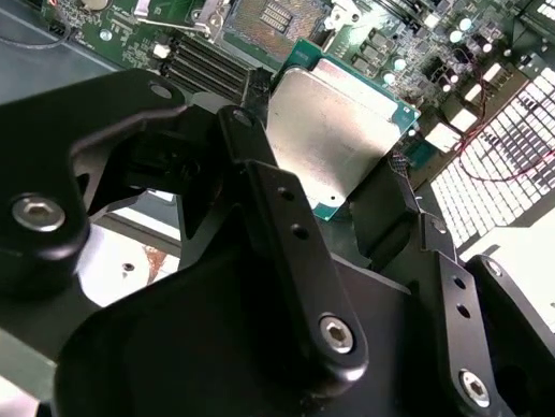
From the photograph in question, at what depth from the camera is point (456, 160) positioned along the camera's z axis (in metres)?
0.33

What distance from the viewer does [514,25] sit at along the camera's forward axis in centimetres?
29.7

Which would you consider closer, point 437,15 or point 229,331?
point 229,331

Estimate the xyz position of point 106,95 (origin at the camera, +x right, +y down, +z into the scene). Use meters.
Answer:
(-0.038, -0.025, 0.097)

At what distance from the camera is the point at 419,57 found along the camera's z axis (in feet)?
1.03

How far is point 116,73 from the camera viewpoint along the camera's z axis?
0.11m

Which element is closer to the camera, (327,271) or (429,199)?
(327,271)

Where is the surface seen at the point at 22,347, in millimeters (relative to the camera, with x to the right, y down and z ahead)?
(-37, 20, 62)

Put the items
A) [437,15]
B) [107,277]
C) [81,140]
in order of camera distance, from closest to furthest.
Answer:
[81,140]
[437,15]
[107,277]

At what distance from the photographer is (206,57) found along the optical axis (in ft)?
1.04

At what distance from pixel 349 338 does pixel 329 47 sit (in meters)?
0.28

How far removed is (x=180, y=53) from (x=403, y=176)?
0.22 metres

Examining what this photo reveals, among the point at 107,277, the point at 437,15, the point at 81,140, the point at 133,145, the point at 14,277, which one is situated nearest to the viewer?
the point at 14,277

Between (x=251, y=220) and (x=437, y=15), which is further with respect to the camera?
(x=437, y=15)

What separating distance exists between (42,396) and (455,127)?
0.32 meters

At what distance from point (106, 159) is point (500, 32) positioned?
305 mm

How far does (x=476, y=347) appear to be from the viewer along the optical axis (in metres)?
0.08

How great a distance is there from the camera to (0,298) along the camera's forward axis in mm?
64

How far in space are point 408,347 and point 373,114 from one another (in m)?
0.09

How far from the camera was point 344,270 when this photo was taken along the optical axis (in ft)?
0.31

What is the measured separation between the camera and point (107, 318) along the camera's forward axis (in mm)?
62

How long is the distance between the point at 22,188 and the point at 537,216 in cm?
23.3

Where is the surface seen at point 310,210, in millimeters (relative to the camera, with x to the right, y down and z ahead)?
(7, 0, 92)
